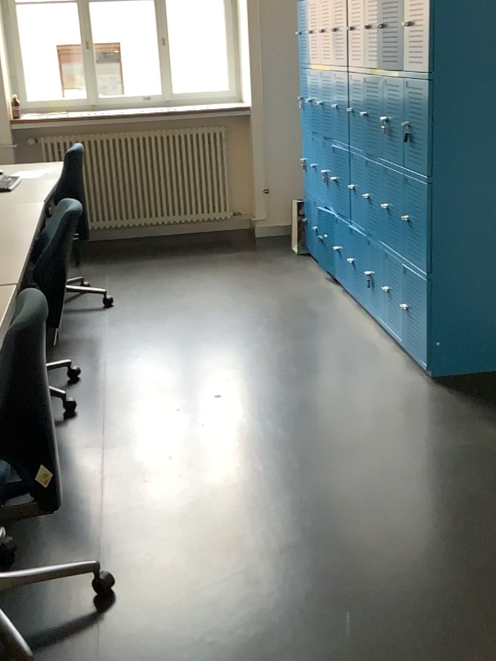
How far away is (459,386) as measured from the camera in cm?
373

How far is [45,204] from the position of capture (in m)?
4.32

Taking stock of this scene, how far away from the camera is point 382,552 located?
2600 mm

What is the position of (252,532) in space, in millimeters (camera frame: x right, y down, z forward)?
(14, 623, 2738)

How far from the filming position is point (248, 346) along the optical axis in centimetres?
432

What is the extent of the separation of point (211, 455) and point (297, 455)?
1.03ft

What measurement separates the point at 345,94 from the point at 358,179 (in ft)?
1.47

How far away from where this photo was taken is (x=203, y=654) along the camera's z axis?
2226mm

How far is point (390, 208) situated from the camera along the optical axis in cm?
401

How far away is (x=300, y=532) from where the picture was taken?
2.73 meters

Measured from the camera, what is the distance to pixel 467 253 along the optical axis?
3.70 meters

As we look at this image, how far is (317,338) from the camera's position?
4.39 m

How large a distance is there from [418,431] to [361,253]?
138 centimetres

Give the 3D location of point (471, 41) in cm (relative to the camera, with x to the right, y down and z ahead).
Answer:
(91, -117, 341)

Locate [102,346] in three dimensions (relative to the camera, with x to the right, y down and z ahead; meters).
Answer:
(-0.74, 0.08, 4.39)
